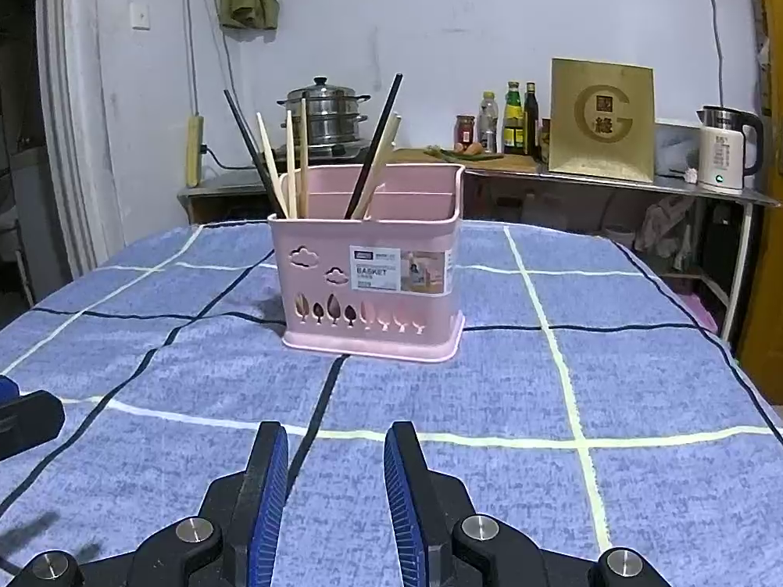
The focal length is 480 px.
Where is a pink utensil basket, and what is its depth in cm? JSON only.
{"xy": [367, 288], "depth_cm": 36.4}
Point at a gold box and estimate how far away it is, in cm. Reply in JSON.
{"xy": [602, 104], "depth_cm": 100.2}
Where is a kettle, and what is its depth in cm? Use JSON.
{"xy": [724, 146], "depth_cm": 90.1}
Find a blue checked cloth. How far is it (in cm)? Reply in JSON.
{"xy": [589, 418], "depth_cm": 27.5}
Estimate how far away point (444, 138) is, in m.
1.61
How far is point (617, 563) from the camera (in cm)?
6.3
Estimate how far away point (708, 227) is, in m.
1.25
